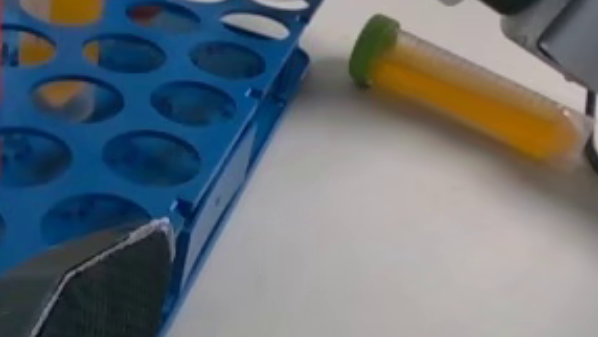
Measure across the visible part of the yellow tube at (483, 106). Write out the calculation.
True size ≈ 11.1 cm
Edges: (355, 42), (570, 150)
Apparent size = √((570 − 355)² + (150 − 42)²) = 241 px
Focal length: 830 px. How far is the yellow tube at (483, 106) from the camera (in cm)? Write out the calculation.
Distance from the camera = focal length × true size ÷ apparent size = 830 × 11.1 ÷ 241 = 38.2 cm
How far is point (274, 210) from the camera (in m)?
0.306
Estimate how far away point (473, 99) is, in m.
0.382
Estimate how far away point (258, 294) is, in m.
0.267
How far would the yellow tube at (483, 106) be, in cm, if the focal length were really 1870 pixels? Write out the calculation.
Distance from the camera = focal length × true size ÷ apparent size = 1870 × 11.1 ÷ 241 = 86.1 cm
